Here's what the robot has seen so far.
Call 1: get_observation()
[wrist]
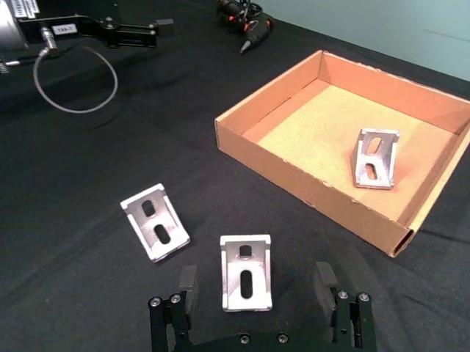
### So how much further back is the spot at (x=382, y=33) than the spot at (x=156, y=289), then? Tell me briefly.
469 mm, approximately.

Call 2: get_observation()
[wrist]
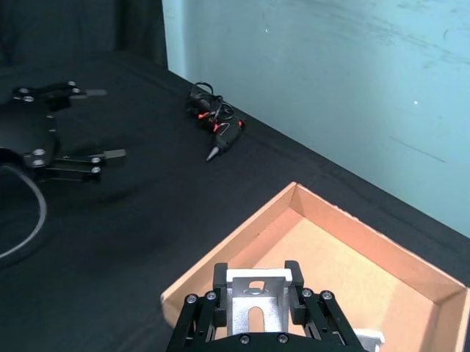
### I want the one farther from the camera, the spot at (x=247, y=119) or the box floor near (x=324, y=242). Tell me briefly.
Farther: the spot at (x=247, y=119)

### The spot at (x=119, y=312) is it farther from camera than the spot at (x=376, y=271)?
no

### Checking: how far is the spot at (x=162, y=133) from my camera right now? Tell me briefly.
The spot at (x=162, y=133) sits about 458 mm away.

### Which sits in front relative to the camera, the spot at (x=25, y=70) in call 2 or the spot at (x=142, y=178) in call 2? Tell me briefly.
the spot at (x=142, y=178) in call 2

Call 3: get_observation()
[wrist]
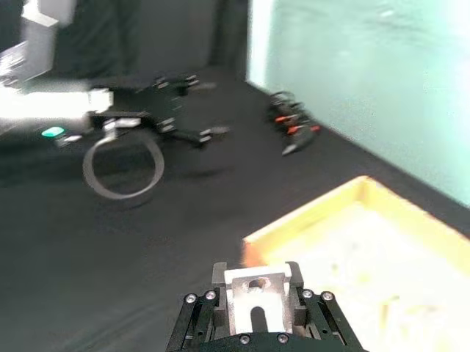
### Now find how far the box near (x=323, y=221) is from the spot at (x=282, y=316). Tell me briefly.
About 232 mm apart.

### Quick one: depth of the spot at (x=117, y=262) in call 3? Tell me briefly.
294 mm.

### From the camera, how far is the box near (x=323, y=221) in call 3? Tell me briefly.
Somewhere near 361 mm.

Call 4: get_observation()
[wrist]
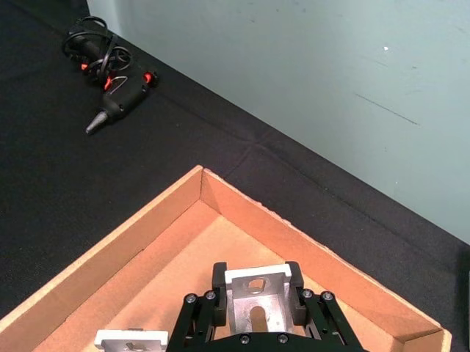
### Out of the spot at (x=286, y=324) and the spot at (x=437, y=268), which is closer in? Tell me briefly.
Going with the spot at (x=286, y=324).

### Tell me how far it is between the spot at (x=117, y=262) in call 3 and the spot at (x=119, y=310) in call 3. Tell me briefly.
Estimated: 53 mm.

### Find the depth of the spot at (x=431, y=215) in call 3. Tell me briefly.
Approximately 390 mm.

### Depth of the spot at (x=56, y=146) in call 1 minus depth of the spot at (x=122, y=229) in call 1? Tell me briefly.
by 73 mm

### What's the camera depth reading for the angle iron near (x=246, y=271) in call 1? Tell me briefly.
Maybe 222 mm.

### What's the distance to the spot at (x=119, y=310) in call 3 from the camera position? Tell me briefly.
256 mm.

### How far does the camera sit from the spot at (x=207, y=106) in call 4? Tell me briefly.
The camera is 347 mm from the spot at (x=207, y=106) in call 4.

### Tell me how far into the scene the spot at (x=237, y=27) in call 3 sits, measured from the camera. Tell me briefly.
About 909 mm from the camera.

